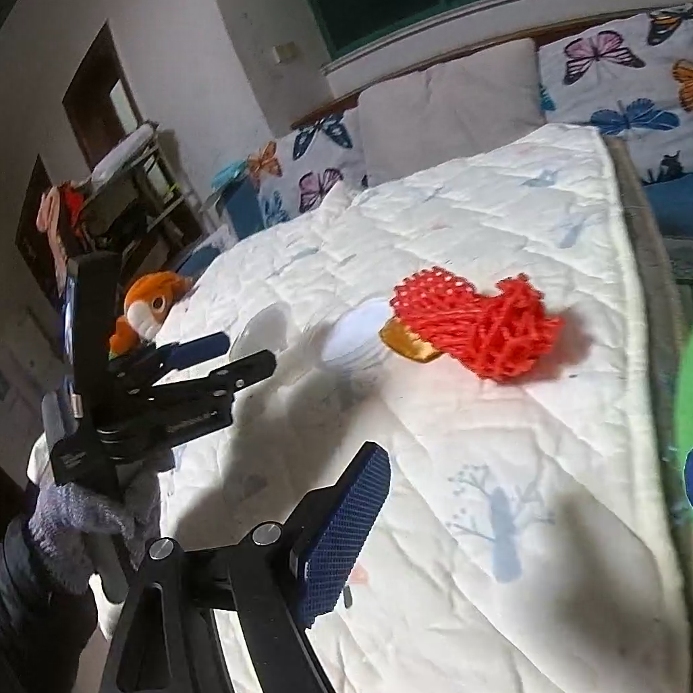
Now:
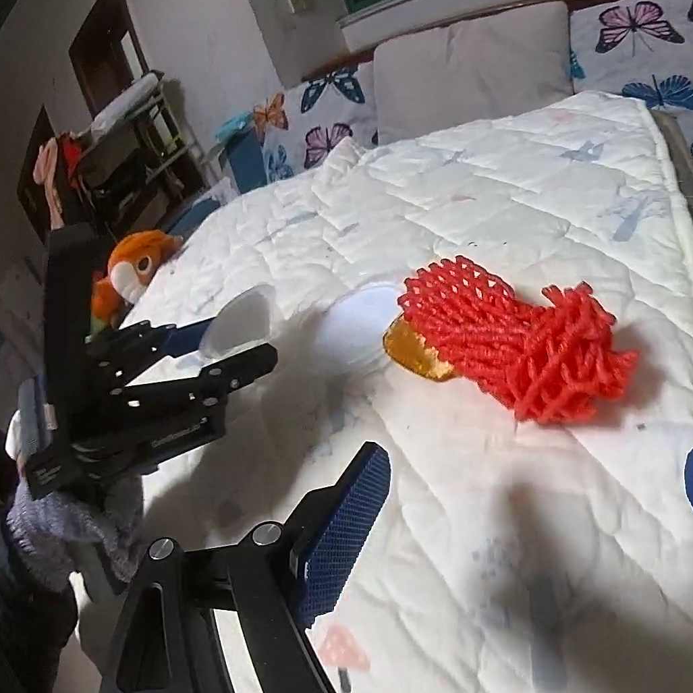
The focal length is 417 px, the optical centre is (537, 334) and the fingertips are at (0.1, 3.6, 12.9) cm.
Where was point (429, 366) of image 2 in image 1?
[416, 351]
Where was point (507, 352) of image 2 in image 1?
[466, 325]
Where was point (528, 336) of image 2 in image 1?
[482, 312]
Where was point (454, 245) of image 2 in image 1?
[435, 264]
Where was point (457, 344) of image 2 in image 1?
[432, 324]
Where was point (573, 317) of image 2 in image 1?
[510, 294]
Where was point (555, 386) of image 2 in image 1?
[500, 344]
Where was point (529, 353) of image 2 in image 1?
[480, 321]
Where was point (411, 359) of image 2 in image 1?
[403, 347]
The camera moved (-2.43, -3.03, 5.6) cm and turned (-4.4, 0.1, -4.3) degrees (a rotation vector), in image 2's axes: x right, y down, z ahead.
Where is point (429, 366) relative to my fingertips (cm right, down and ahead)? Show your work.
Same point in image 1: (416, 351)
Lens distortion: small
Without the rotation = (416, 351) rotated by (4.4, -0.1, 4.3) degrees = (415, 310)
Parallax in y = 310 - 366 = -56 px
Pixels from centre = 310 - 334 = -24 px
Depth = (focal length · move down - pixels from centre · move ahead) / parallax = (417 · (-3.03) - (-24) · 5.6) / (-56) = (-1263.51 - (-134.4)) / (-56) = -1129.11 / (-56) = 20.2 cm
Right of the camera ≈ -5.4 cm
Down from the camera ≈ 1.6 cm
From the fingertips = (right, down, depth) - fingertips = (-5.4, 1.6, 20.2) - (0.1, 3.6, 12.9) = (-5.5, -2.0, 7.3) cm
Would closing now pinch that exact spot? no
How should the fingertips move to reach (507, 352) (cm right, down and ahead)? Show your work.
Same point in image 1: (466, 325)
Lens distortion: small
Without the rotation = (466, 325) rotated by (4.4, -0.1, 4.3) degrees = (467, 287)
Parallax in y = 287 - 352 = -65 px
Pixels from centre = 287 - 334 = -47 px
Depth = (focal length · move down - pixels from centre · move ahead) / parallax = (417 · (-3.03) - (-47) · 5.6) / (-65) = (-1263.51 - (-263.2)) / (-65) = -1000.31 / (-65) = 15.4 cm
Right of the camera = (x - centre x) · depth / focal length = (507 - 537) · 15.4 / 417 = -1.1 cm
Down from the camera = (y - centre y) · depth / focal length = (352 - 334) · 15.4 / 417 = 0.7 cm
From the fingertips = (right, down, depth) - fingertips = (-1.1, 0.7, 15.4) - (0.1, 3.6, 12.9) = (-1.2, -2.9, 2.5) cm
Would closing now pinch that exact spot? no
